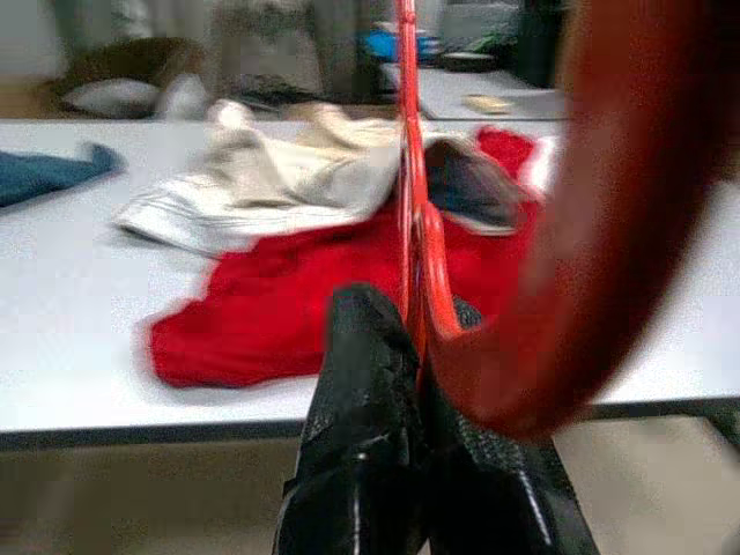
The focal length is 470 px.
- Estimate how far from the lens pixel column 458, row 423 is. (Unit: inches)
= 2.6
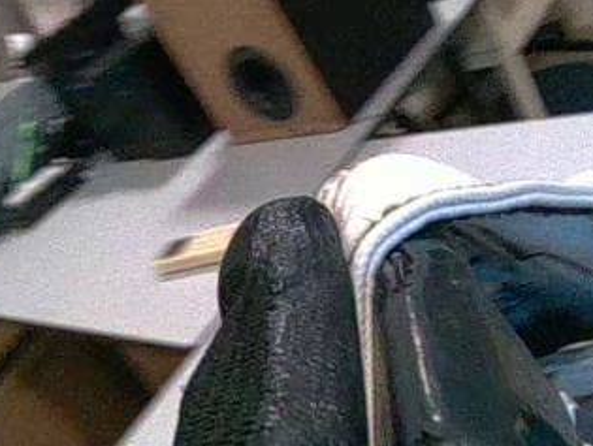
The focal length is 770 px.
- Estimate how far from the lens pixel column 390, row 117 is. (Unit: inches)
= 34.9
